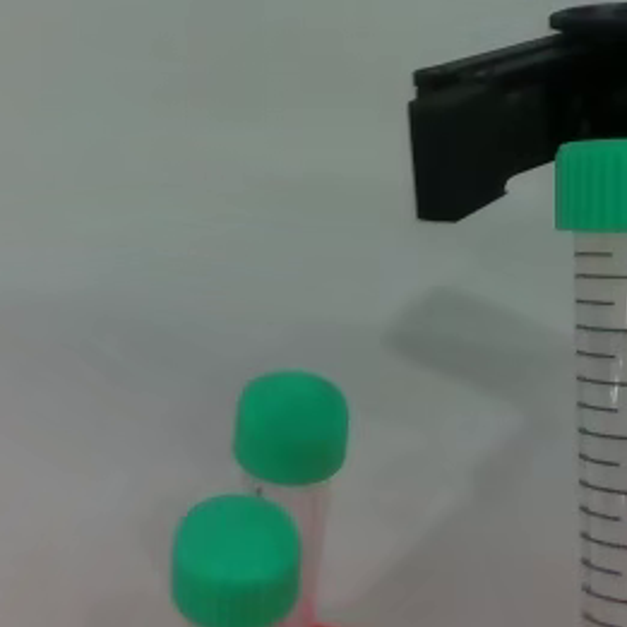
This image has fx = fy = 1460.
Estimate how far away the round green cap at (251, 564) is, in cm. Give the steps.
Real span: about 2.0 cm
Edge pixels: (174, 564), (299, 564)
Span in the image = 299 - 174 = 125 px
Distance = focal length * real span / span in the image = 1460 * 2.0 / 125 = 23.4 cm
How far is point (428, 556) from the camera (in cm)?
40.7
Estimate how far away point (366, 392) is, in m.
0.47
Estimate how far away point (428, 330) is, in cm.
50.1
